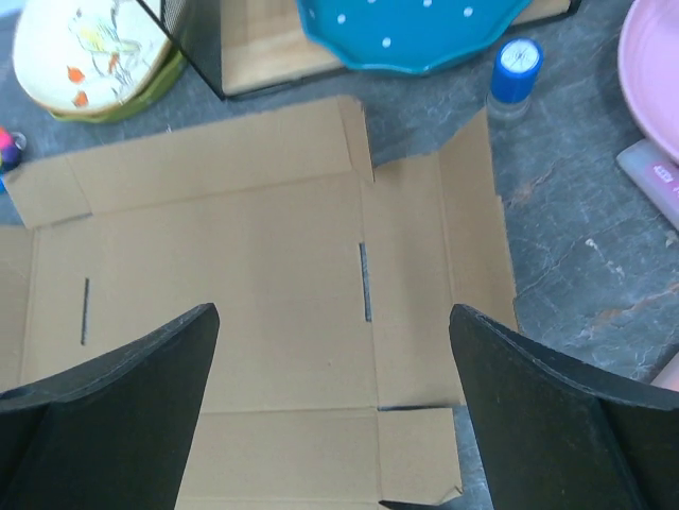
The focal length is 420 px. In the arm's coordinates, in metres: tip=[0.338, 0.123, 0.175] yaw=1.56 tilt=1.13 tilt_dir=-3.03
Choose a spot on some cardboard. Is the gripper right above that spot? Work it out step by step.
Cardboard: pixel (333, 265)
Spot straight below the gripper: (391, 338)
Offset right in the image ≈ -0.043 m
Offset up in the image ≈ 0.057 m
Image right, in the arm's axes = (cos(yaw), sin(yaw)) = (cos(1.56), sin(1.56)) = (0.011, 1.000)
Image up, in the arm's axes = (-sin(yaw), cos(yaw)) = (-1.000, 0.011)
Move = offset right × image right + offset up × image up = -0.043 × (0.011, 1.000) + 0.057 × (-1.000, 0.011) = (-0.057, -0.042) m
New position = tip + move = (0.338, 0.123) + (-0.057, -0.042) = (0.281, 0.081) m
Distance to move = √((-0.057)² + (-0.042)²) = 0.071 m
Lined up (within 0.02 m)? 0.071 ≥ 0.02, so no
